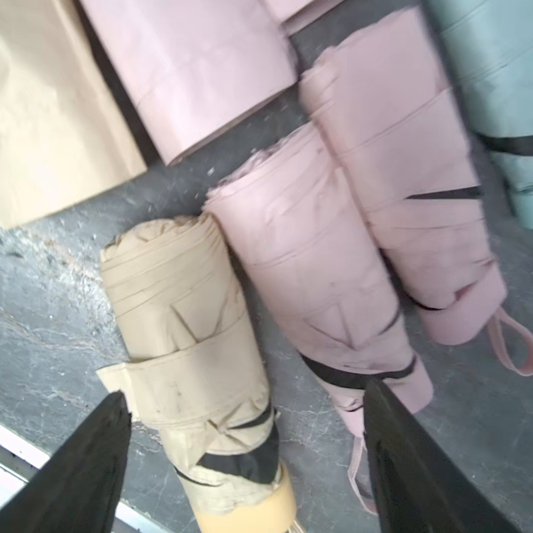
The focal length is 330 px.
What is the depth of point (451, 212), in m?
0.163
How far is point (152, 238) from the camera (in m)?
0.134
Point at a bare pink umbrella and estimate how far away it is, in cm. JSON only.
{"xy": [378, 99], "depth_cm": 14.6}
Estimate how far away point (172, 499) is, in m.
0.196
